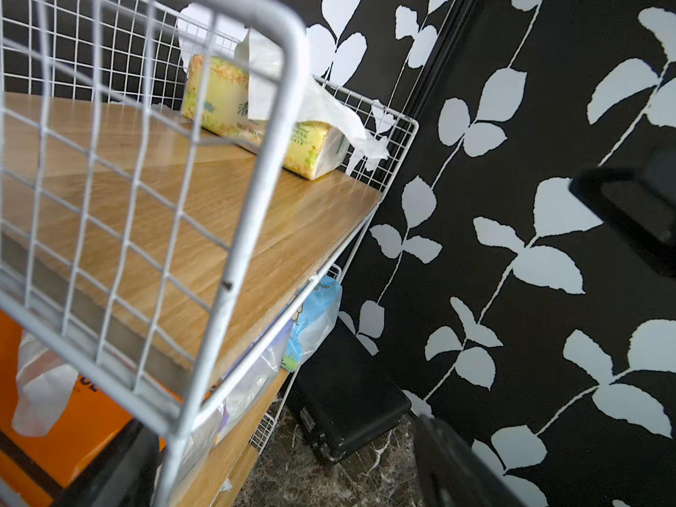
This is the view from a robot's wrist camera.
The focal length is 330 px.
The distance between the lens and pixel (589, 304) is 61.3 cm.
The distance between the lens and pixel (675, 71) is 53.5 cm.
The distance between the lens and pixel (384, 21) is 53.8 cm.
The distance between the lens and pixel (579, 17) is 58.2 cm.
